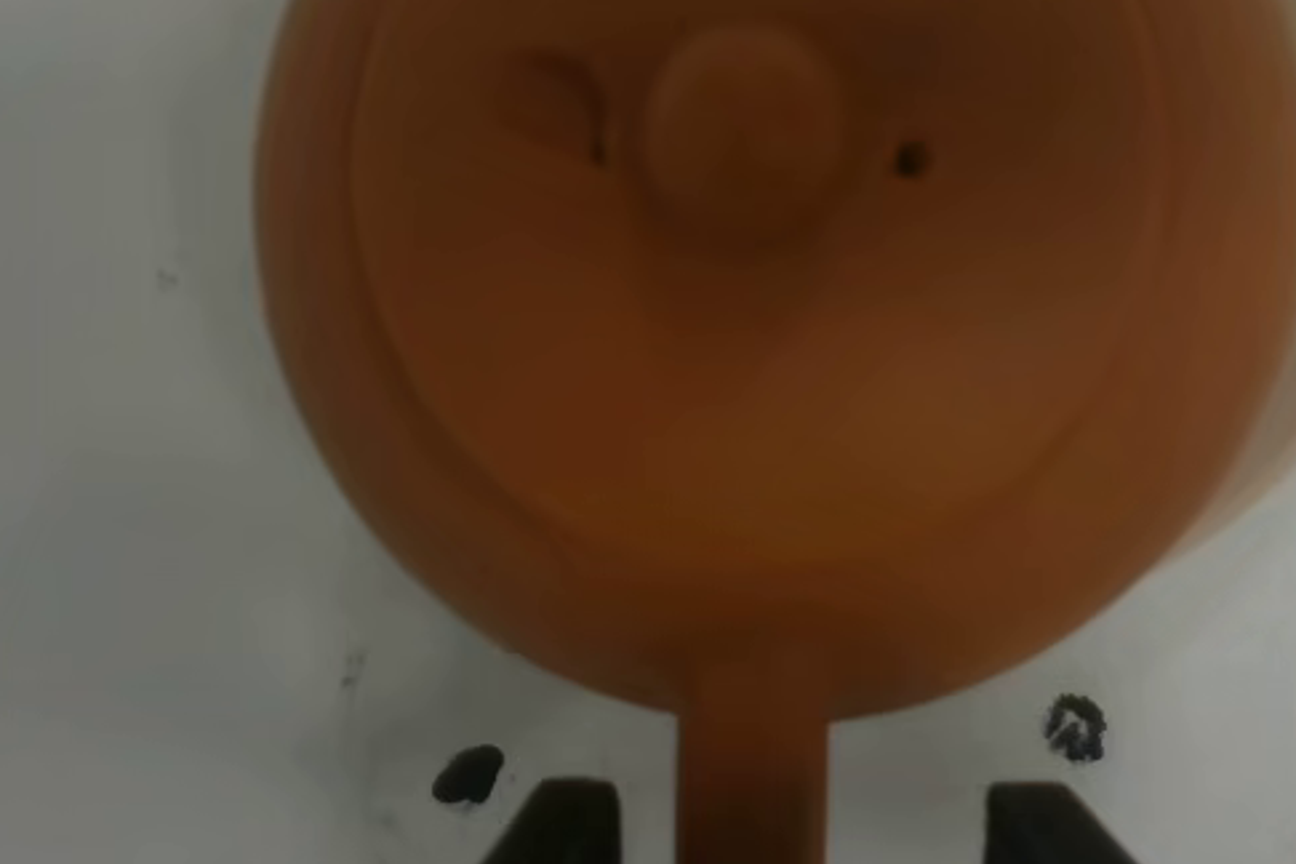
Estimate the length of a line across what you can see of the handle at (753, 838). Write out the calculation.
Physical size ≈ 1.2 cm
Edge pixels: (678, 838), (822, 838)
Apparent size = 822 - 678 = 144 px
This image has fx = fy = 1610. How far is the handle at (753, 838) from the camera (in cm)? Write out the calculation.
Distance = focal length · physical size / apparent size = 1610 · 1.2 / 144 = 13.4 cm
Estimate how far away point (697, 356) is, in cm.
11.6
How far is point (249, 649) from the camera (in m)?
0.192
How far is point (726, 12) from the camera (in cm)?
11.2
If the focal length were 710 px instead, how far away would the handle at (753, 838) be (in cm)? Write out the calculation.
Distance = focal length · physical size / apparent size = 710 · 1.2 / 144 = 5.9 cm
